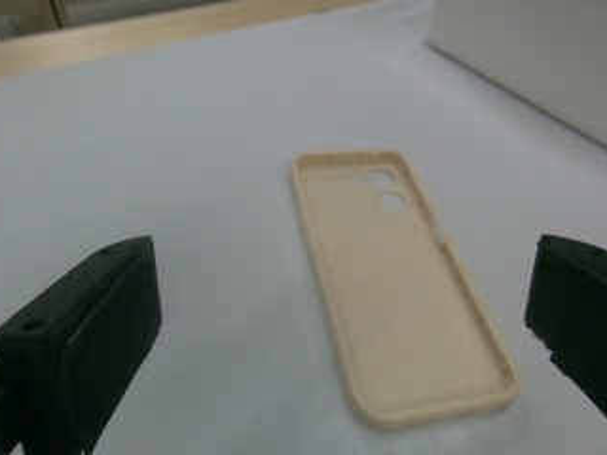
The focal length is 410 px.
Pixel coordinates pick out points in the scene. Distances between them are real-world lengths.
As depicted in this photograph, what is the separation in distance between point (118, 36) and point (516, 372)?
1.373ft

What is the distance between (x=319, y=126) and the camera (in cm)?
30.5

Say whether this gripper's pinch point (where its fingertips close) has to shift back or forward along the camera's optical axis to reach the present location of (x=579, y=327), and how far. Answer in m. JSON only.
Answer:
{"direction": "back", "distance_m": 0.034}

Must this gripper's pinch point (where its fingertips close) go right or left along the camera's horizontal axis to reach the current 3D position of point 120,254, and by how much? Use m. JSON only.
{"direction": "left", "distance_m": 0.045}

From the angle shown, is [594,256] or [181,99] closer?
[594,256]

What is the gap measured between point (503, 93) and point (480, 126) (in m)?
0.065

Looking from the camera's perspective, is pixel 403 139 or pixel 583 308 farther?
pixel 403 139

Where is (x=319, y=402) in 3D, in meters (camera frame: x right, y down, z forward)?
(0.007, 0.076, 0.178)

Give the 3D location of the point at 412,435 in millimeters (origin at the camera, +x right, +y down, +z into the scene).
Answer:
(46, 88, 174)

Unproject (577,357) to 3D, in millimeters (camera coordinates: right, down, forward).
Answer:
(54, 26, 81)

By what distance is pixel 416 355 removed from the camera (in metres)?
0.197

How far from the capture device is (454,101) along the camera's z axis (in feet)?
1.155

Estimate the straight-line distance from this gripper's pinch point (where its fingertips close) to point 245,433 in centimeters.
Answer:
9.8

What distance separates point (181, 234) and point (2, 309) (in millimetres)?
88

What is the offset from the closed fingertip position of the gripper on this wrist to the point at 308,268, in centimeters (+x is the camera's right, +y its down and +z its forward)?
(-0.6, 1.4, 10.9)

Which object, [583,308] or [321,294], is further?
[321,294]

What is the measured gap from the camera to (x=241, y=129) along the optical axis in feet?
0.954

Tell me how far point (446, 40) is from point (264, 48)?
0.173m

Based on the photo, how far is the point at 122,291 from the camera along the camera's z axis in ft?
0.250

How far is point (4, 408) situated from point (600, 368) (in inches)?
3.88

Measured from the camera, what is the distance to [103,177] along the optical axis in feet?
0.803

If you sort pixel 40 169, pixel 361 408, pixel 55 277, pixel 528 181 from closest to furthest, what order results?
pixel 361 408
pixel 55 277
pixel 40 169
pixel 528 181

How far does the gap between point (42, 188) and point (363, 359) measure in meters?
0.200

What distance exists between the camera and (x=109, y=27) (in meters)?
0.397

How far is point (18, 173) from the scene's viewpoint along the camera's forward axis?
237 millimetres

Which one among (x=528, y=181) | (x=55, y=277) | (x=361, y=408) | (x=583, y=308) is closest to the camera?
(x=583, y=308)

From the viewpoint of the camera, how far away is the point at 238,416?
17.0 centimetres
